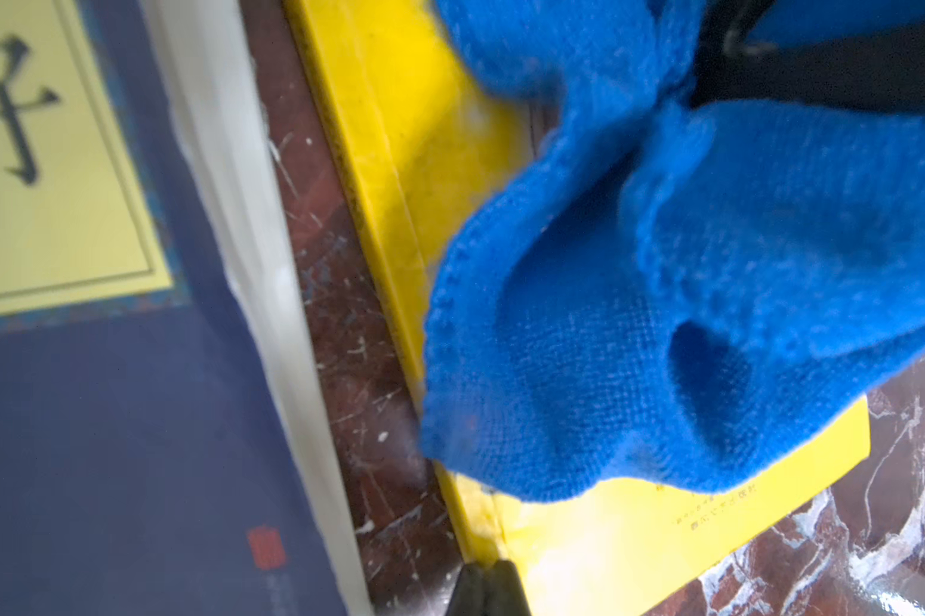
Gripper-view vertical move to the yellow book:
Up
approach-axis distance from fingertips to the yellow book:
3.0 cm
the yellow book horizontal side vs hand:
Left
